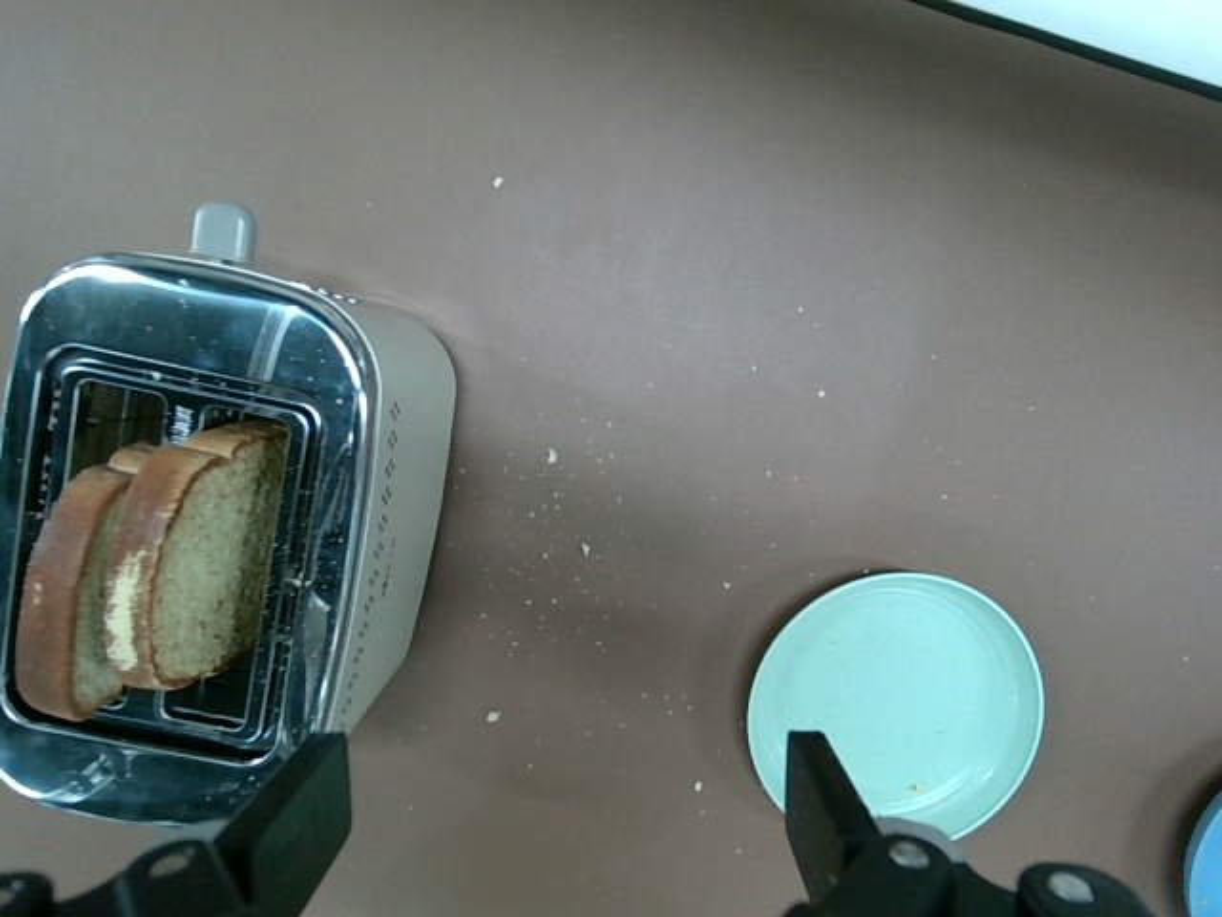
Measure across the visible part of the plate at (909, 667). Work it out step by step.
Physical span ~ 19.9 cm
Edge pixels: (756, 673), (1041, 724)
Span in pixels = sqrt((1041 - 756)**2 + (724 - 673)**2) = 290 px
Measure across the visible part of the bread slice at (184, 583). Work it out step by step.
Physical span ~ 10.2 cm
Edge pixels: (168, 686), (210, 430)
Span in pixels = sqrt((210 - 168)**2 + (686 - 430)**2) = 259 px
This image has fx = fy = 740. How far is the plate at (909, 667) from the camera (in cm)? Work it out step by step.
Distance from the camera = focal length * physical span / span in pixels = 740 * 19.9 / 290 = 50.8 cm
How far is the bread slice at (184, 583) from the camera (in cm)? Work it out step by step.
Distance from the camera = focal length * physical span / span in pixels = 740 * 10.2 / 259 = 29.1 cm
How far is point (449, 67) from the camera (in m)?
0.459
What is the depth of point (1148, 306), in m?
0.481
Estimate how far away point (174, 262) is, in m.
0.298
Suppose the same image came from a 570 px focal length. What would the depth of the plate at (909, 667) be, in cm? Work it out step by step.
Distance from the camera = focal length * physical span / span in pixels = 570 * 19.9 / 290 = 39.1 cm
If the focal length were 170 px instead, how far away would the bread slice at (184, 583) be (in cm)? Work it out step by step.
Distance from the camera = focal length * physical span / span in pixels = 170 * 10.2 / 259 = 6.7 cm
